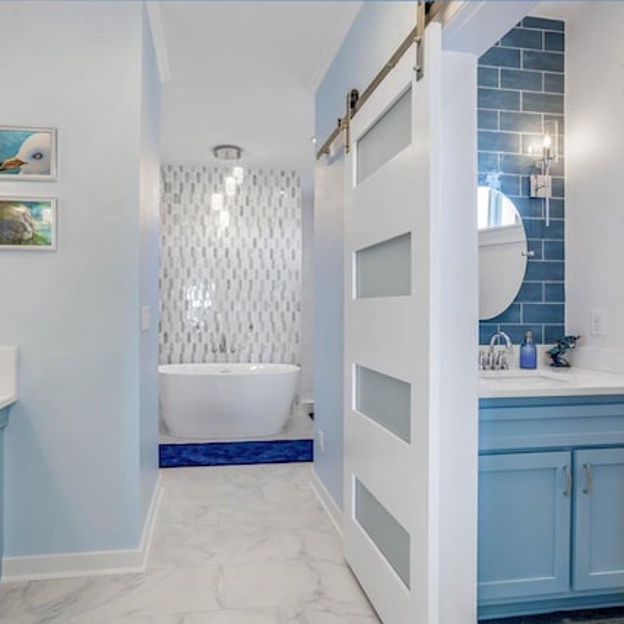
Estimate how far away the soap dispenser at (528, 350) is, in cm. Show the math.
Endpoints: (528, 331), (528, 369)
Real span ≈ 18.0 cm
Span in pixels = 369 - 331 = 38 px
Focal length ≈ 470 px
Distance from the camera = focal length × real span / span in pixels = 470 × 18.0 / 38 = 222.6 cm
